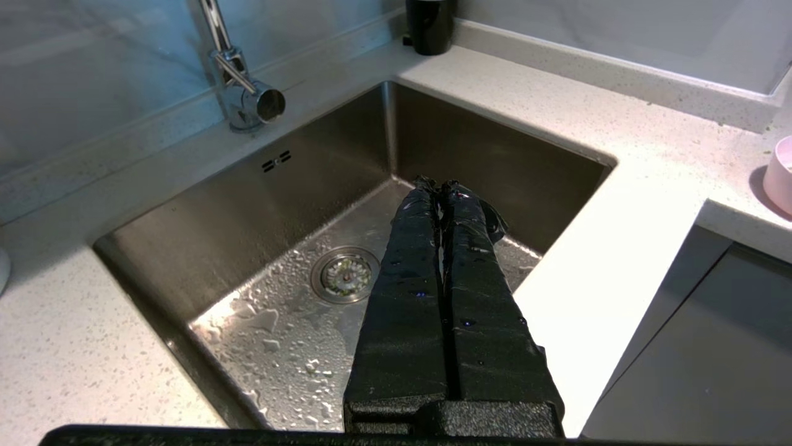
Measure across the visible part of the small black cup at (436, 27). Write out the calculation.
Physical size ~ 7.8 cm
Edge pixels: (409, 27), (453, 27)
Size in the image = 453 - 409 = 44 px
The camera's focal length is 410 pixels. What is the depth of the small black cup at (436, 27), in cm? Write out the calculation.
Distance = focal length * physical size / size in the image = 410 * 7.8 / 44 = 72.7 cm
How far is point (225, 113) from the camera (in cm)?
61.4
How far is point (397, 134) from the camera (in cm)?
76.6
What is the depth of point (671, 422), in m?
0.74
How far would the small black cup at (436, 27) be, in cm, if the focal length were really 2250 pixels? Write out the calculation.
Distance = focal length * physical size / size in the image = 2250 * 7.8 / 44 = 398.9 cm
